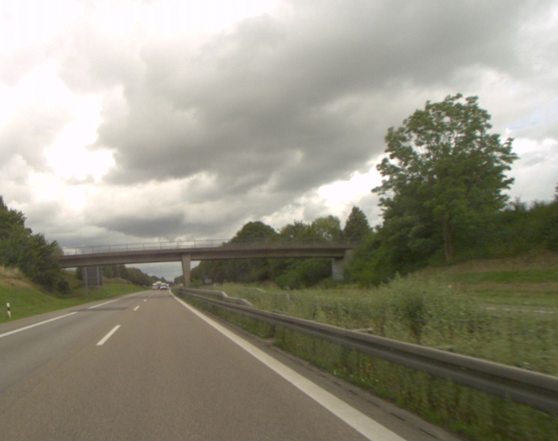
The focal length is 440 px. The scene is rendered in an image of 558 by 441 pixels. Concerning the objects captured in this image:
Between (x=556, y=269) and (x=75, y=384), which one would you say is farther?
(x=556, y=269)

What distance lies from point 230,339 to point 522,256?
977 inches

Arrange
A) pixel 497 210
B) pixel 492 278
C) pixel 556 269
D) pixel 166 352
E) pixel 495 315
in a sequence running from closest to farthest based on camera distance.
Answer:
pixel 495 315 → pixel 166 352 → pixel 556 269 → pixel 492 278 → pixel 497 210

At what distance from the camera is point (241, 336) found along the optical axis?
13876 mm

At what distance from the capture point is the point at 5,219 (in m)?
46.7

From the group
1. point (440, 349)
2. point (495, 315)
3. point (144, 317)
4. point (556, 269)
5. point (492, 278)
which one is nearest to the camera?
point (495, 315)

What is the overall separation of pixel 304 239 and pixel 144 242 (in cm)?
3070

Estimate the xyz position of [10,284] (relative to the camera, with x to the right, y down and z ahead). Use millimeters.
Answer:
(-22881, 5077, 33473)

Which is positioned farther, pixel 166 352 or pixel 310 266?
pixel 310 266

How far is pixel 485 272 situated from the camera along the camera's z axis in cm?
3325

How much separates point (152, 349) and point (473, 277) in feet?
89.2

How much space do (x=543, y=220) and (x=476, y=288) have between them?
506 centimetres

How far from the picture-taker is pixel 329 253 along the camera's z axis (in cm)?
6976

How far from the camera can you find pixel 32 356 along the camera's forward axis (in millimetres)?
9332

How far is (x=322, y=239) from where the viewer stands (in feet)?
266

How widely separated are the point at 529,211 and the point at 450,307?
30.9 meters

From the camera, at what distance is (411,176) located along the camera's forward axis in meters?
38.9

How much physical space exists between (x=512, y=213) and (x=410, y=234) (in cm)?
844

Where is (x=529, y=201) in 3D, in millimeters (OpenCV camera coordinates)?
(15664, -818, 35816)

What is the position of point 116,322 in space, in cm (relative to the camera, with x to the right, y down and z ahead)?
(-723, 446, 1838)

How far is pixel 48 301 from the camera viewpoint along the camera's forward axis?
3770cm

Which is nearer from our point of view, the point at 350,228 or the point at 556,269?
the point at 556,269

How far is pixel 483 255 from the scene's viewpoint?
35635mm
